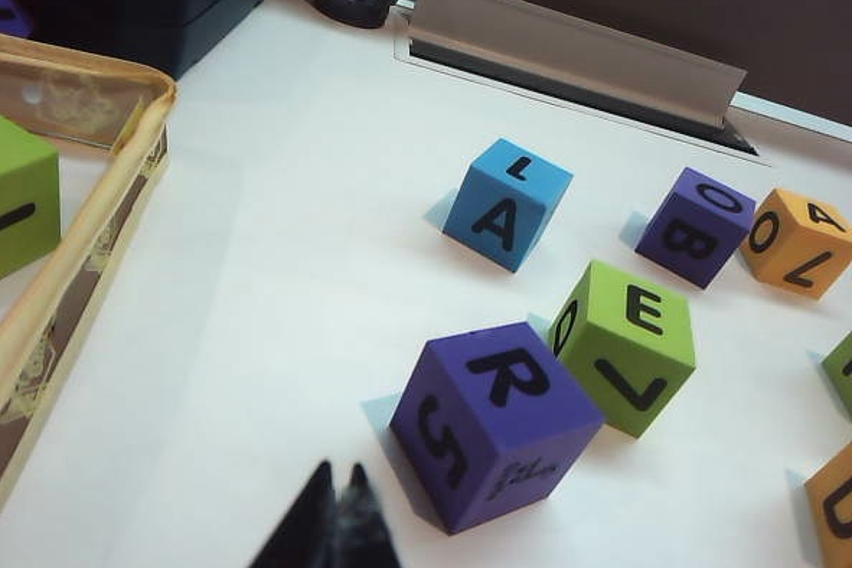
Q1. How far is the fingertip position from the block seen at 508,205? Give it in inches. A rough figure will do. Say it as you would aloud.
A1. eleven inches

